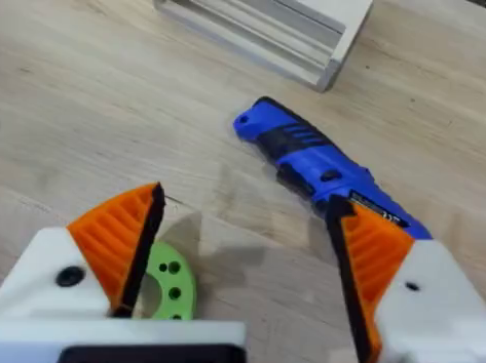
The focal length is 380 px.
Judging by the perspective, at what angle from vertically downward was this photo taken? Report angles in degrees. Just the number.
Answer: 15
